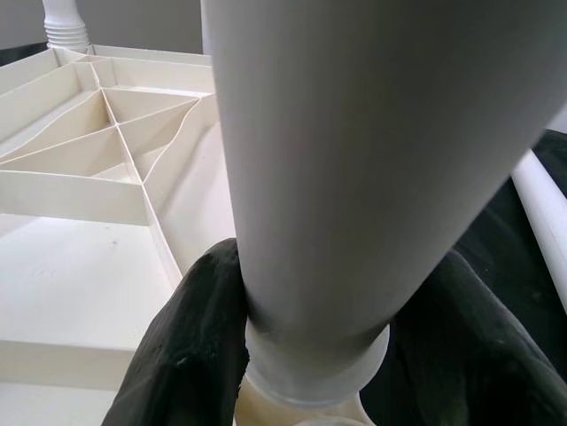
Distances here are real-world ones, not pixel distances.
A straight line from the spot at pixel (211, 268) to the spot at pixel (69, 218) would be 21.0cm long.
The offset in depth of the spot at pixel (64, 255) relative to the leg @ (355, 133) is 15.9cm.
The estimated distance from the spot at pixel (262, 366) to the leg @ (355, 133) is 6.4cm.
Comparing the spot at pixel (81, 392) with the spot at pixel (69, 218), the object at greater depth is the spot at pixel (69, 218).
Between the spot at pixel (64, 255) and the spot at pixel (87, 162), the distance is 9.8cm.
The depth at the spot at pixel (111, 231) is 22.6cm.
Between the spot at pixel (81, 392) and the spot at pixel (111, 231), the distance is 10.8cm.
